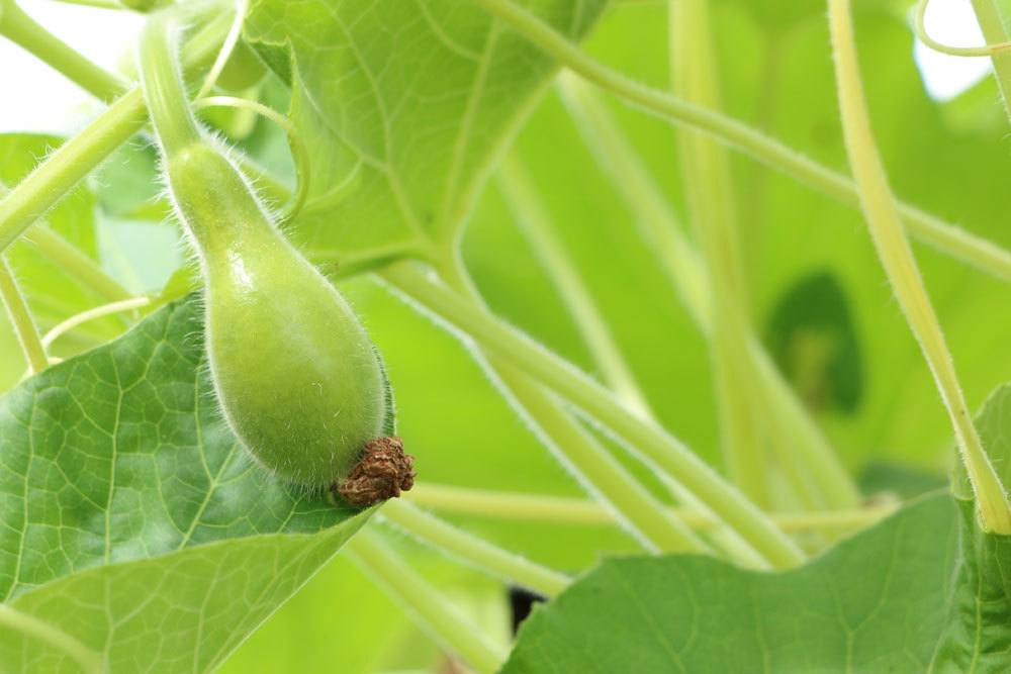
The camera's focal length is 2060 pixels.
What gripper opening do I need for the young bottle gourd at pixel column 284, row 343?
2.7 cm.
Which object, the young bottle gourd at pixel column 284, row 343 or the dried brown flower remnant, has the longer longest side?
The young bottle gourd.
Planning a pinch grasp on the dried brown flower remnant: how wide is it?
1.0 cm.
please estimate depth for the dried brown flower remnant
37.3 cm.
